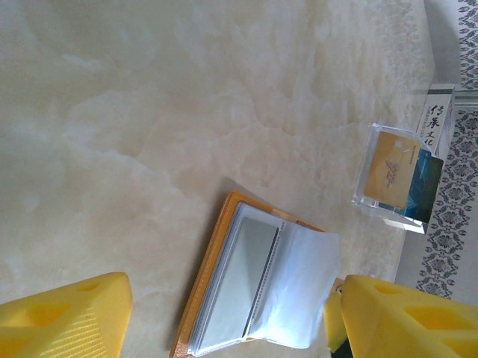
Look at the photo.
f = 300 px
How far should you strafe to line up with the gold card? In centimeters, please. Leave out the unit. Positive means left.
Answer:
-19.1
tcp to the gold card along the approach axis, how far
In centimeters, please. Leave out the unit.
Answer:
25.9
